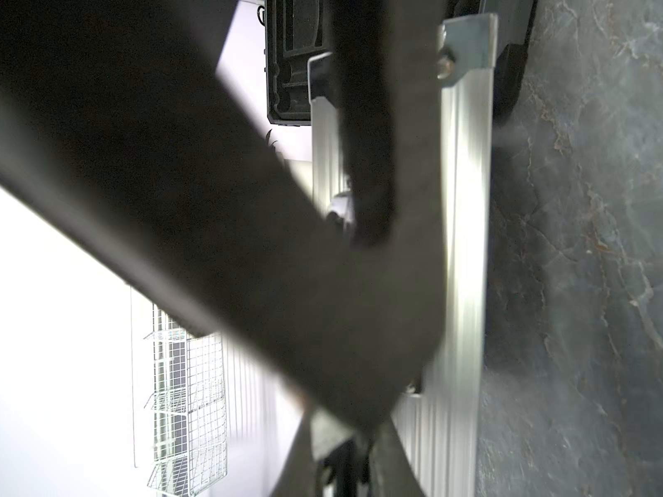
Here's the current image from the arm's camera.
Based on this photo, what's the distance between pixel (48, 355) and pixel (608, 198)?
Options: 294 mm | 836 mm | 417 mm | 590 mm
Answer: 836 mm
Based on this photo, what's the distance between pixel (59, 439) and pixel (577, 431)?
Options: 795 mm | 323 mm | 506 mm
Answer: 795 mm
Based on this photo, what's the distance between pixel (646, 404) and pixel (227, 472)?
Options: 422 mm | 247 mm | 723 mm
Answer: 723 mm
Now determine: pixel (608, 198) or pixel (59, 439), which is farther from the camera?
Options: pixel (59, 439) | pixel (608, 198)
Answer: pixel (59, 439)
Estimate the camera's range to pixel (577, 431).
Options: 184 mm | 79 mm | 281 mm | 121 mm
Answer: 184 mm
